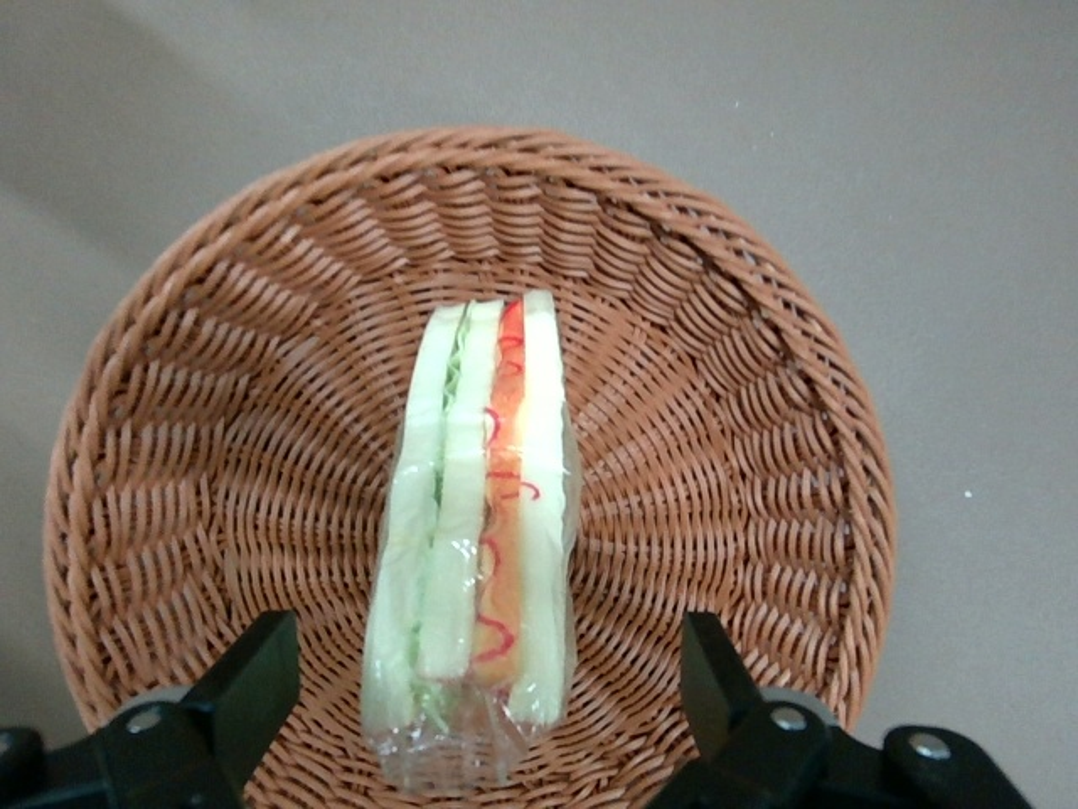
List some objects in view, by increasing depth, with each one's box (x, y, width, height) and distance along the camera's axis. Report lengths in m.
1. wrapped sandwich: [360, 292, 218, 497]; 0.155 m
2. brown wicker basket: [45, 128, 849, 679]; 0.266 m

